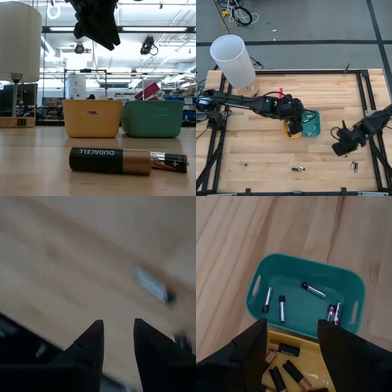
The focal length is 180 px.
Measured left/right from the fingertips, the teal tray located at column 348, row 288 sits 0.101 m right.
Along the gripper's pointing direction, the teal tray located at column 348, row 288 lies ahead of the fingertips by 0.162 m.
